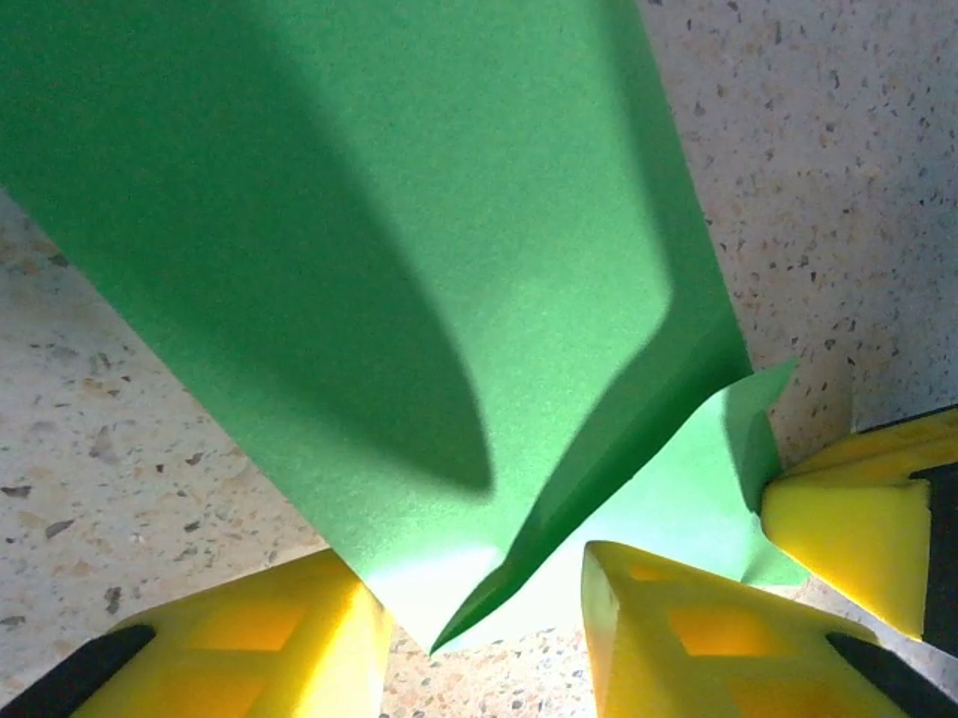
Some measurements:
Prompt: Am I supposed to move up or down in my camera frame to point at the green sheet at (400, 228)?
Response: up

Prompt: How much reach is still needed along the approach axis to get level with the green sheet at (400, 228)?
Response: 23 mm

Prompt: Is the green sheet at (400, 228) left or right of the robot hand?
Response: left

